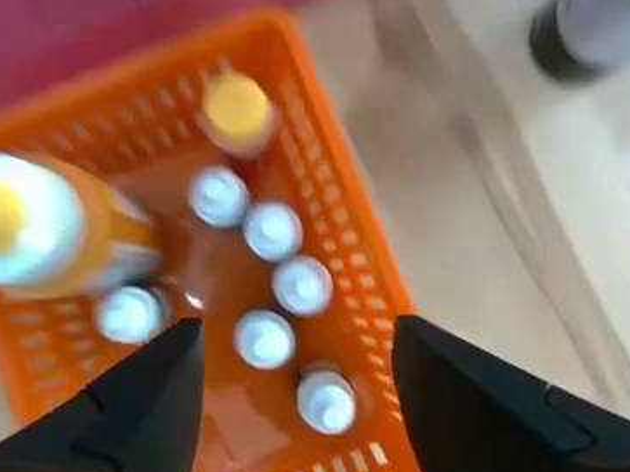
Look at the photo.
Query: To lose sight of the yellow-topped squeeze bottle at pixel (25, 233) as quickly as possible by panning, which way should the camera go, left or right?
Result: right
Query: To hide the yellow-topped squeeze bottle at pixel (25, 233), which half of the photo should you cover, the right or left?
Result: left
